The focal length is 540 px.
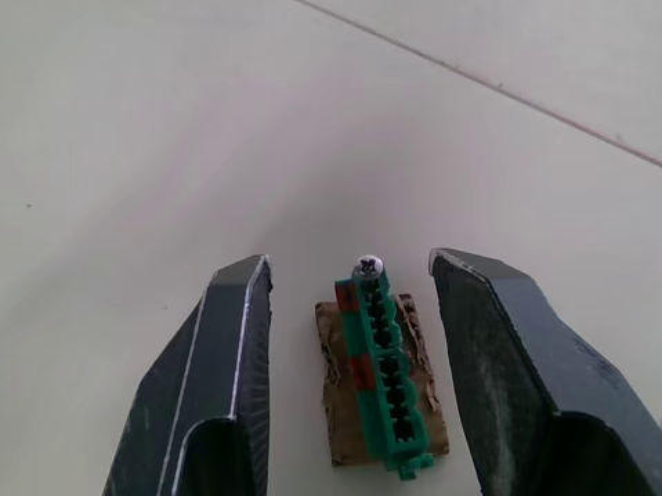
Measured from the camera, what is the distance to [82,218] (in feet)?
0.447

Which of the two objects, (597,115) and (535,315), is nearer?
(535,315)

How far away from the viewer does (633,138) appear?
15.9 cm

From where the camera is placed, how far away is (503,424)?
0.071m

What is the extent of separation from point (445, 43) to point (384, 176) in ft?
0.192

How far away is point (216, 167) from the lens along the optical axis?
0.477 feet

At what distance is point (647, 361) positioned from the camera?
0.402 ft

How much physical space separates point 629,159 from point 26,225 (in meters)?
0.163

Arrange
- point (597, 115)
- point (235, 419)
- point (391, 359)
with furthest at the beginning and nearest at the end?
point (597, 115) > point (391, 359) > point (235, 419)

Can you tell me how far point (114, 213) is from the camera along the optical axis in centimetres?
13.7

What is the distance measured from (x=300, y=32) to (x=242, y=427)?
0.145 m

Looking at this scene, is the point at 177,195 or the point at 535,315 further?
the point at 177,195

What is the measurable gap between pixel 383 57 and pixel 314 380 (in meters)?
0.105

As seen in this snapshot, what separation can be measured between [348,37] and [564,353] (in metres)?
0.136

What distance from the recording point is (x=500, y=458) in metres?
0.071

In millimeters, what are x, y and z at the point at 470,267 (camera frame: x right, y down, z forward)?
(21, 3, 85)

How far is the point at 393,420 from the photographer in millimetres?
102

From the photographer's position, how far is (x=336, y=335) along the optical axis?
11.9 cm

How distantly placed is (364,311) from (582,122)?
9.4cm

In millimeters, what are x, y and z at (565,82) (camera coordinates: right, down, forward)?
(71, -50, 169)

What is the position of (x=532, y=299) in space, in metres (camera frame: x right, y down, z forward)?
(0.027, 0.007, 0.074)

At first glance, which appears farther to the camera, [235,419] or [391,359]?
[391,359]

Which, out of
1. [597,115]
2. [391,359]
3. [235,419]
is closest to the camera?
[235,419]
